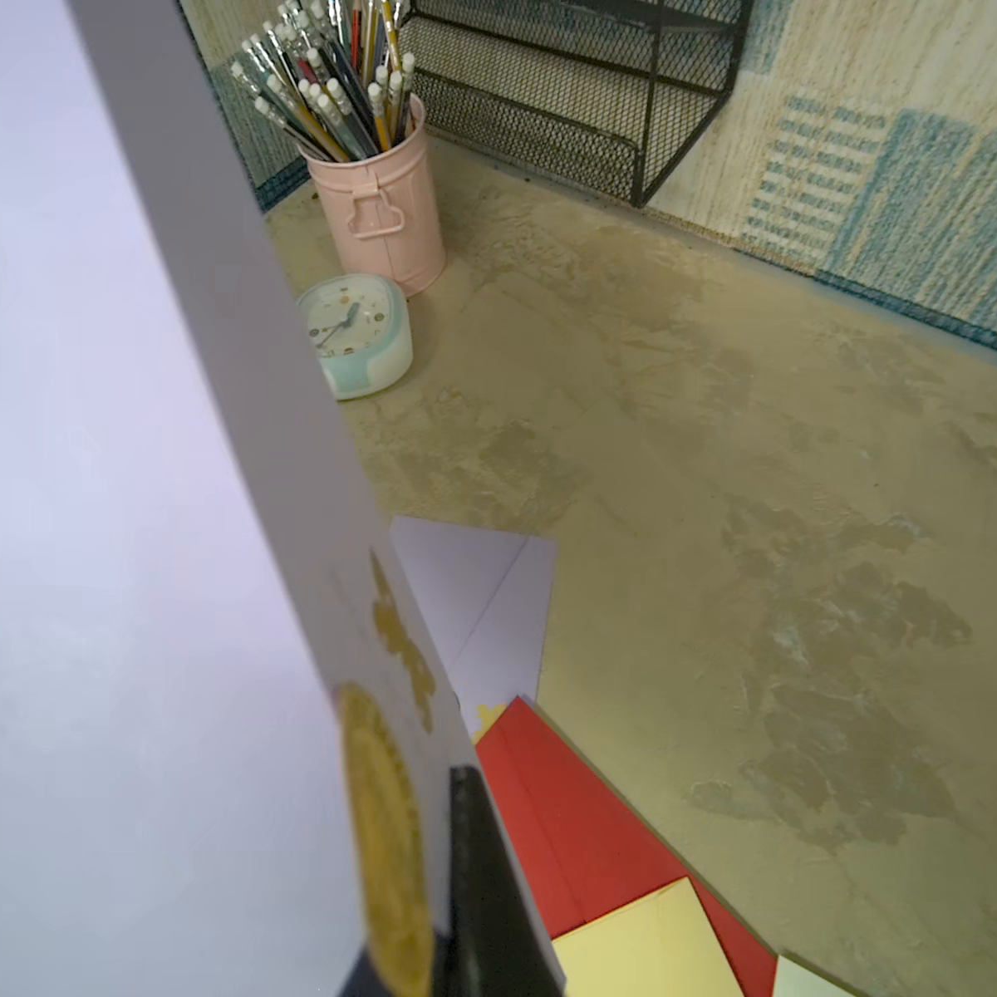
Pulled directly away from the camera, would the small clock near (x=356, y=337) lead the way ahead of the gold seal near (x=386, y=847)?
yes
If a ripple spread out evenly in all directions from the camera, which object would it pass first, the small clock near (x=356, y=337) or the gold seal near (x=386, y=847)?
the gold seal
